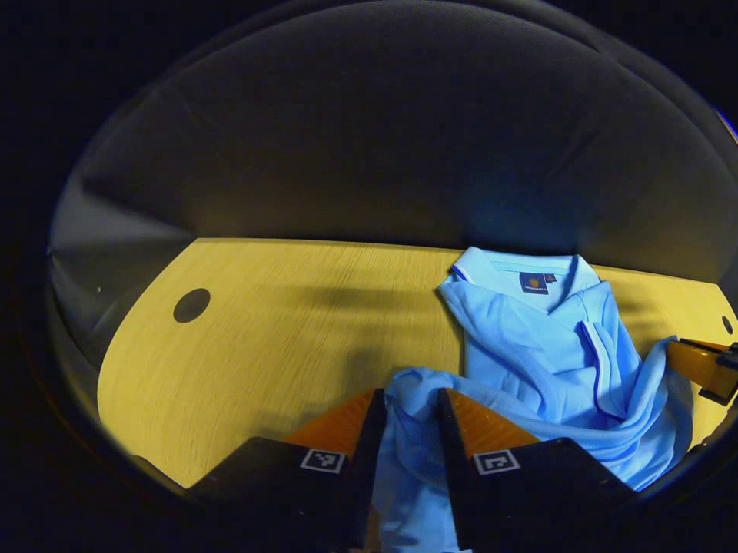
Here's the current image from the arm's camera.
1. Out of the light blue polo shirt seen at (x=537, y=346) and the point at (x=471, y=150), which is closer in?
the light blue polo shirt seen at (x=537, y=346)
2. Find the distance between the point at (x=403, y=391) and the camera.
about 5.2 inches
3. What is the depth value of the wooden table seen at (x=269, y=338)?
about 7.4 inches
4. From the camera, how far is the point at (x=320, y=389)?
about 5.8 inches
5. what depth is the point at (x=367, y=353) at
about 6.7 inches
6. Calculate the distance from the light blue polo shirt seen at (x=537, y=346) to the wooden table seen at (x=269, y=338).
about 8.2 inches
